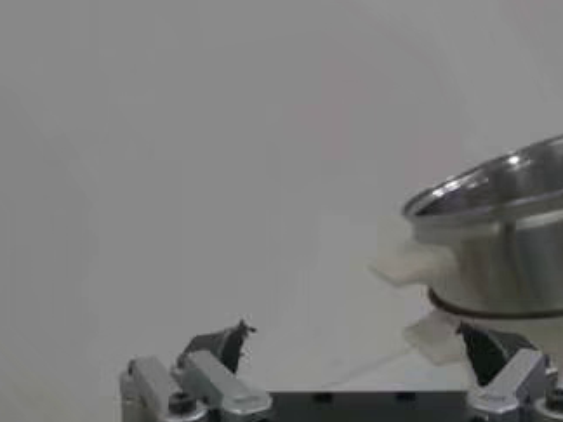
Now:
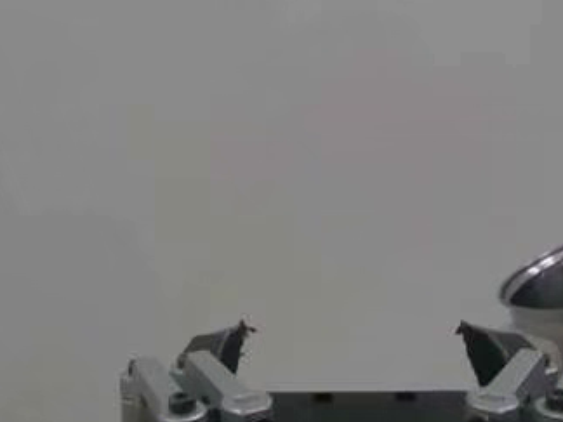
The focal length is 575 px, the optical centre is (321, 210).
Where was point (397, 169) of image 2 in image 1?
[307, 99]
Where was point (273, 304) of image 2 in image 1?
[177, 235]
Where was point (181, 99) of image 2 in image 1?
[77, 13]
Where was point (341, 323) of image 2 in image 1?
[248, 255]
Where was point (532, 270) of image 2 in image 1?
[437, 192]
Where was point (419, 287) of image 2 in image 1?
[327, 219]
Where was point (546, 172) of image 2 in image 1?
[453, 109]
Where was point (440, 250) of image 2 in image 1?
[349, 183]
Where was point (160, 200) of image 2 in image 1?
[54, 122]
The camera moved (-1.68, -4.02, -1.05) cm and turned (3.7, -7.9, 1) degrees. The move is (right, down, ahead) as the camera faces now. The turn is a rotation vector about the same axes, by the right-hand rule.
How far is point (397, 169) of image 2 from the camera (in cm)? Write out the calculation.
Same point in image 1: (307, 99)
Lens distortion: small
With the camera's turn undone = (307, 99) rotated by (-3.7, 7.9, -1) degrees = (385, 136)
Disparity in y = 136 - 169 = -33 px
Pixels from centre = 136 - 210 = -74 px
Depth = (focal length · move down - pixels from centre · move ahead) / disparity = (575 · (-4.02) - (-74) · (-1.05)) / (-33) = (-2311.5 - 77.7) / (-33) = -2389.2 / (-33) = 72.4 cm
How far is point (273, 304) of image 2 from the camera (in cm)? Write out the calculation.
Same point in image 1: (177, 235)
Lens distortion: small
With the camera's turn undone = (177, 235) rotated by (-3.7, 7.9, -1) degrees = (259, 273)
Disparity in y = 273 - 304 = -31 px
Pixels from centre = 273 - 210 = 63 px
Depth = (focal length · move down - pixels from centre · move ahead) / disparity = (575 · (-4.02) - 63 · (-1.05)) / (-31) = (-2311.5 - (-66.15)) / (-31) = -2245.35 / (-31) = 72.4 cm
